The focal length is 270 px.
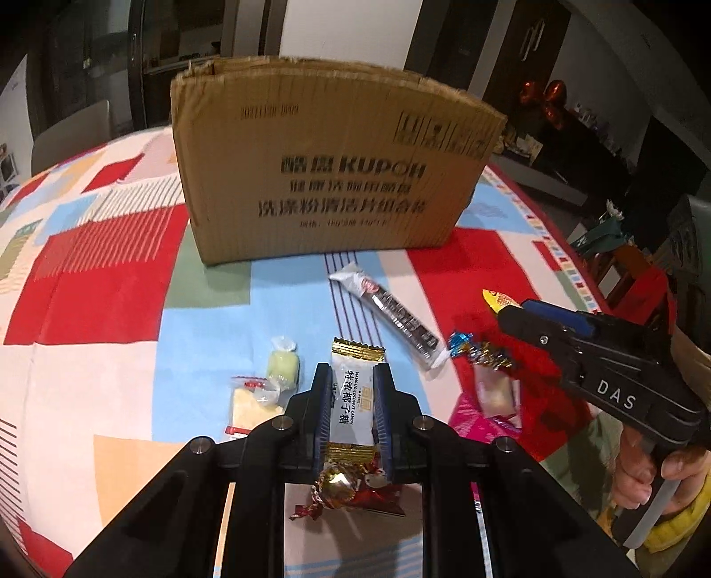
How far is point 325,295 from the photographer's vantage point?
211 mm

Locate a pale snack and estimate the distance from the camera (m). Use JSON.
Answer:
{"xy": [249, 407], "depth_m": 0.143}

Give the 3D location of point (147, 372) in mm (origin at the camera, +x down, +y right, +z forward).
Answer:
(48, -141, 146)

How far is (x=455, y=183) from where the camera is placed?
198mm

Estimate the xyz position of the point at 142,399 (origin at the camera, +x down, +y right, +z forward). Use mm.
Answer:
(64, -140, 134)

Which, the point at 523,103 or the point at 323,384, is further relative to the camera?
the point at 523,103

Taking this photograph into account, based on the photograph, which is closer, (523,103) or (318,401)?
(318,401)

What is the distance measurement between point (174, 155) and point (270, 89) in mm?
343

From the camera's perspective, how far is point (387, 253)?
25.3 centimetres

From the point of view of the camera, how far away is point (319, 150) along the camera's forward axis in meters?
0.150

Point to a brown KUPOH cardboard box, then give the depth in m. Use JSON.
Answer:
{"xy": [329, 169], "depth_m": 0.164}

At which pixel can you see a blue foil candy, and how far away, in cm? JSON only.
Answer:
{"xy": [460, 342], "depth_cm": 19.7}

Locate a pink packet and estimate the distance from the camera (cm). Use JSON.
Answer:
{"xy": [477, 422], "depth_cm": 14.6}

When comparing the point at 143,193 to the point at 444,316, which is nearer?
the point at 444,316

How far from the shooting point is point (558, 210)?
2.438 meters

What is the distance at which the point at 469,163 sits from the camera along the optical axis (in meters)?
0.182

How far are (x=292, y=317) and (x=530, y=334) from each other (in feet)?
0.521

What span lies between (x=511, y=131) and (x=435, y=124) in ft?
8.973

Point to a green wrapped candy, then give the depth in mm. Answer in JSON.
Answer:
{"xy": [282, 364], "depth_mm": 159}

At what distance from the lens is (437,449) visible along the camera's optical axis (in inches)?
2.50

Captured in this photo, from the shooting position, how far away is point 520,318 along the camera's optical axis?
0.142 meters

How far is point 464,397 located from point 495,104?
2.716m

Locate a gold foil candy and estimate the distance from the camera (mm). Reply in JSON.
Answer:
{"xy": [336, 482], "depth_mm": 122}
